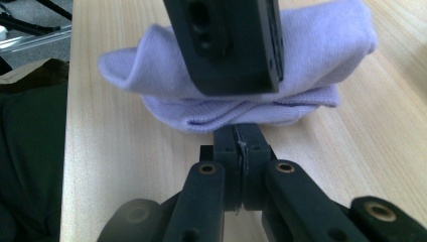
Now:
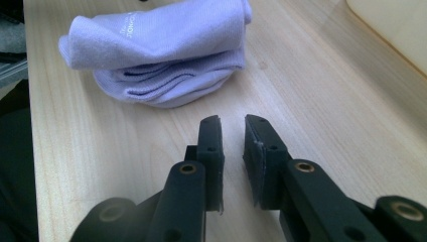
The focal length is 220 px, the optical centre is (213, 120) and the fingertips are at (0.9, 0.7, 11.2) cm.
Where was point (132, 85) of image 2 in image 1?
[188, 110]
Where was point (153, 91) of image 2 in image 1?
[214, 120]
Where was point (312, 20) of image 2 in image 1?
[397, 61]
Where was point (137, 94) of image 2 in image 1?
[196, 123]
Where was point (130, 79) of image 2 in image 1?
[187, 103]
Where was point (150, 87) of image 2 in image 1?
[210, 115]
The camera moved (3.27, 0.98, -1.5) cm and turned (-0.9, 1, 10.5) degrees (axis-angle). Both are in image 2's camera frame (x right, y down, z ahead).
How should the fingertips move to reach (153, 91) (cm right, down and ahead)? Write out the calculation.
Match in image 1: (214, 120)
Lens distortion: small
With the camera's turn undone = (214, 120) rotated by (0.9, -1, -10.5) degrees = (210, 117)
Shift in x = 210 - 153 = 57 px
Pixels from centre = 210 - 213 = -3 px
Depth = (focal length * move right - pixels from centre * move ahead) / shift = (220 * 3.27 - (-3) * (-1.5)) / 57 = (719.4 - 4.5) / 57 = 714.9 / 57 = 12.5 cm
Right of the camera = (x - centre x) * depth / focal length = (153 - 213) * 12.5 / 220 = -3.4 cm
Down from the camera = (y - centre y) * depth / focal length = (91 - 120) * 12.5 / 220 = -1.6 cm
Offset = (right, down, depth) - fingertips = (-3.4, -1.6, 12.5) - (0.9, 0.7, 11.2) = (-4.3, -2.3, 1.3) cm
If I closed now, would that point be between the fingertips? no
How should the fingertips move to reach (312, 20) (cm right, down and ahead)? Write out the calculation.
Match in image 1: (397, 61)
Lens distortion: small
With the camera's turn undone = (397, 61) rotated by (0.9, -1, -10.5) degrees = (378, 26)
Shift in x = 378 - 312 = 66 px
Pixels from centre = 378 - 213 = 165 px
Depth = (focal length * move right - pixels from centre * move ahead) / shift = (220 * 3.27 - 165 * (-1.5)) / 66 = (719.4 - (-247.5)) / 66 = 966.9 / 66 = 14.7 cm
Right of the camera = (x - centre x) * depth / focal length = (312 - 213) * 14.7 / 220 = 6.6 cm
Down from the camera = (y - centre y) * depth / focal length = (20 - 120) * 14.7 / 220 = -6.7 cm
Offset = (right, down, depth) - fingertips = (6.6, -6.7, 14.7) - (0.9, 0.7, 11.2) = (5.7, -7.4, 3.5) cm
If I closed now, would that point be between the fingertips? no
